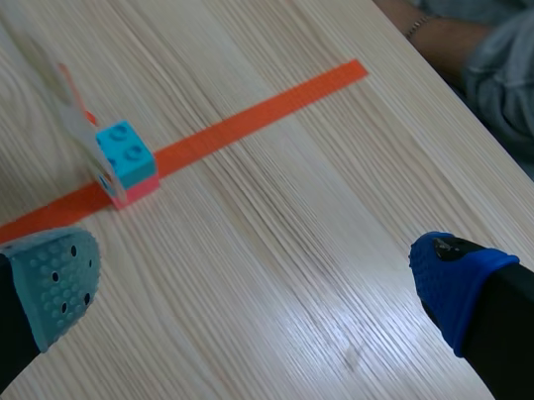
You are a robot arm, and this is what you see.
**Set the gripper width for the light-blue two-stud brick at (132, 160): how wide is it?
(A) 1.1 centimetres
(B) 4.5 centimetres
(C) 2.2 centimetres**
C

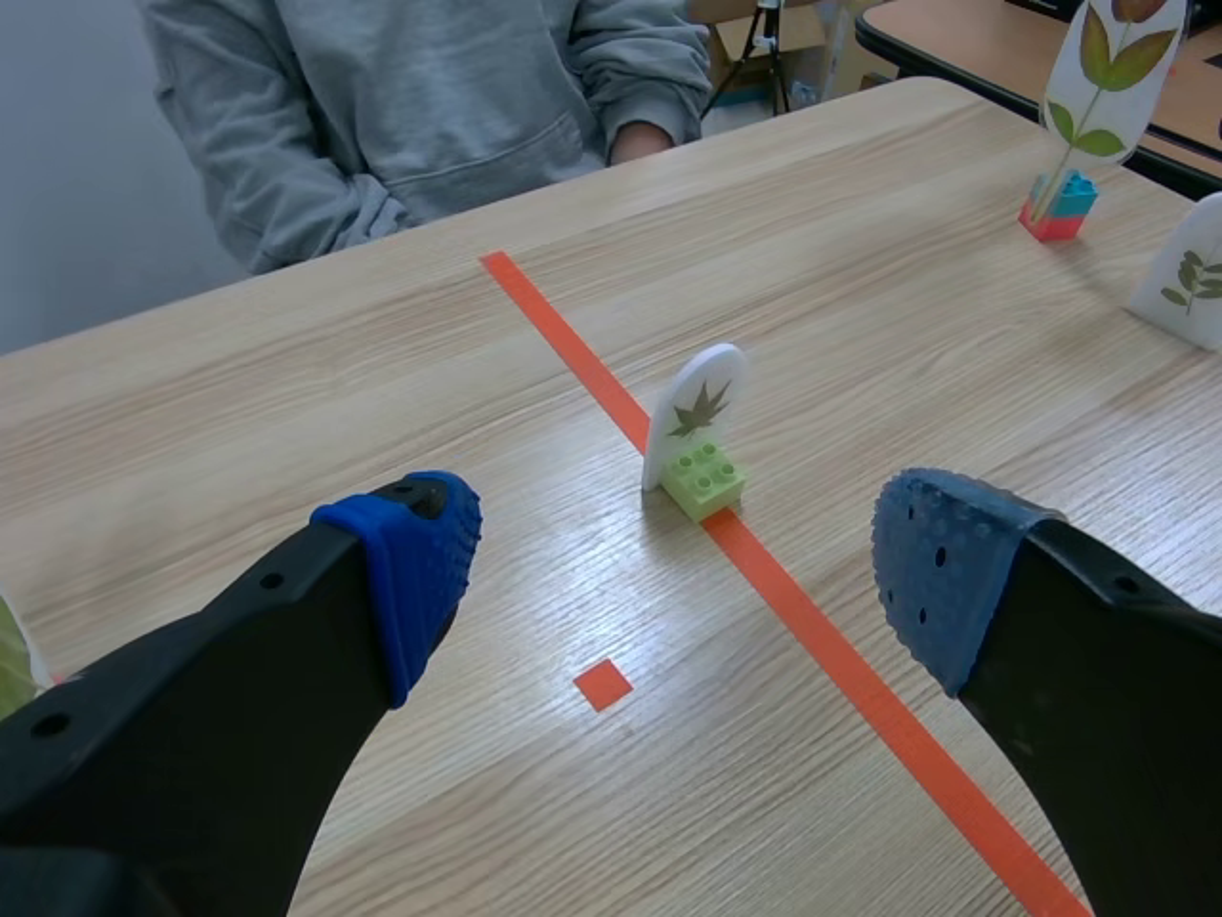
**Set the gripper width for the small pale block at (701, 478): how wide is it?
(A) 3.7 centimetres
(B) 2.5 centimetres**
A

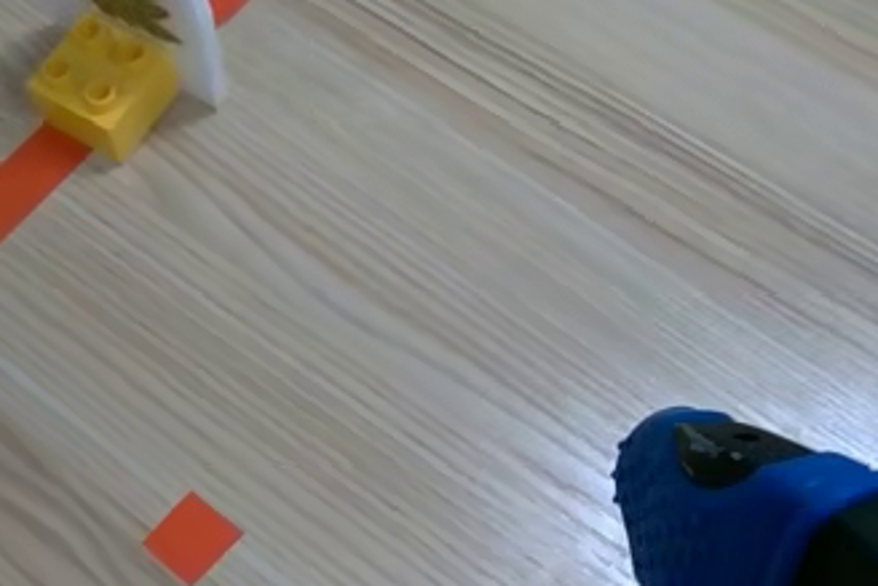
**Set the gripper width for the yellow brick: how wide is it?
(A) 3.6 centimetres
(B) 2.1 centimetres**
A

